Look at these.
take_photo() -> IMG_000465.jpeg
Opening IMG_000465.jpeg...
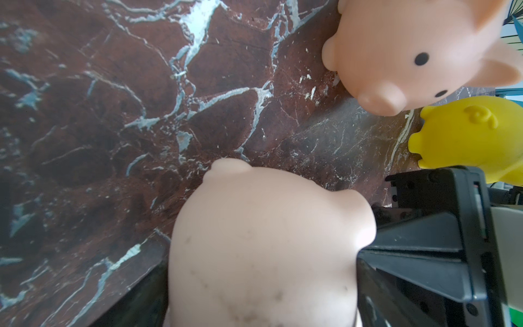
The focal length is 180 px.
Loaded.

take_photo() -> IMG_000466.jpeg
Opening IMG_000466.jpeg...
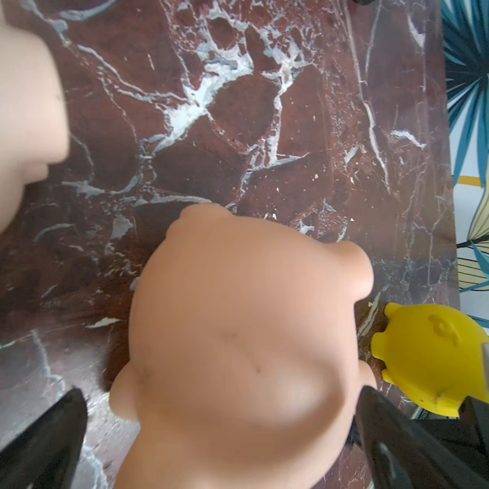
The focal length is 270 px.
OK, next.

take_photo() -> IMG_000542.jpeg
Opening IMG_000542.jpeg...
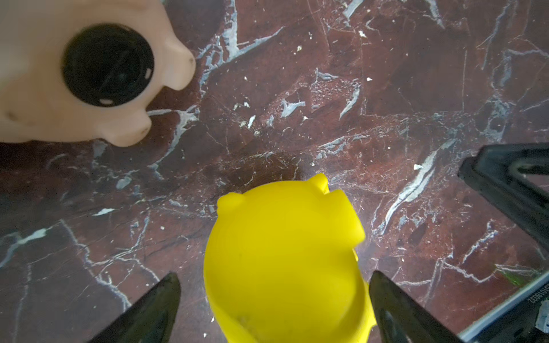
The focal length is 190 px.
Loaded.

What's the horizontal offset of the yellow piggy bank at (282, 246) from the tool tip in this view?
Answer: 0.4 cm to the right
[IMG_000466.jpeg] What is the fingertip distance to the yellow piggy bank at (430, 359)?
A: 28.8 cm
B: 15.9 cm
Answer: A
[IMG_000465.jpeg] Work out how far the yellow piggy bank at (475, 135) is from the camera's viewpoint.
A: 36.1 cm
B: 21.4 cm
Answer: B
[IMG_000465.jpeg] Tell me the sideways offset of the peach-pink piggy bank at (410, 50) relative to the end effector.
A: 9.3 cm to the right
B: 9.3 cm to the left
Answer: A
